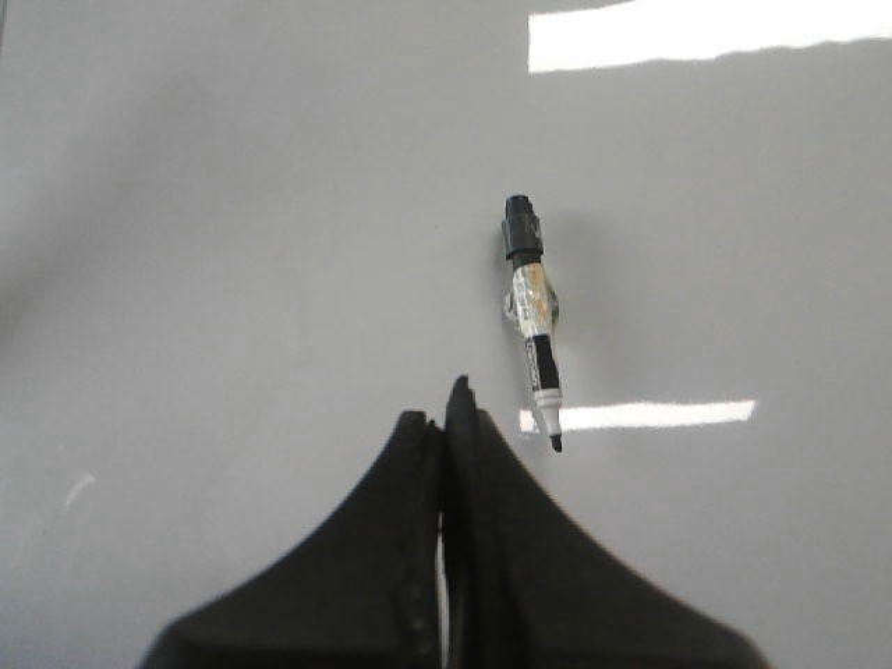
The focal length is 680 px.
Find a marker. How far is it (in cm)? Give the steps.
Pixel: (531, 303)
Edge pixels: (526, 196), (536, 404)
Size in pixels = √((536 - 526)² + (404 - 196)²) = 208 px
Physical size ≈ 11.3 cm
Distance = focal length · physical size / size in pixels = 680 · 11.3 / 208 = 36.9 cm
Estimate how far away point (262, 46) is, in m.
0.436
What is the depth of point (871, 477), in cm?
34.9
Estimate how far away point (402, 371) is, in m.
0.378
